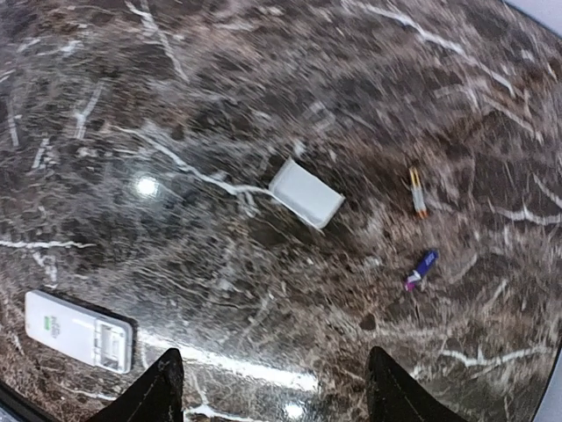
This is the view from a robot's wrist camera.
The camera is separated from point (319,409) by 24 cm.
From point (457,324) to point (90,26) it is 55 cm.
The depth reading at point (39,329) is 24 cm.
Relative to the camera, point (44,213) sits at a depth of 27 cm.
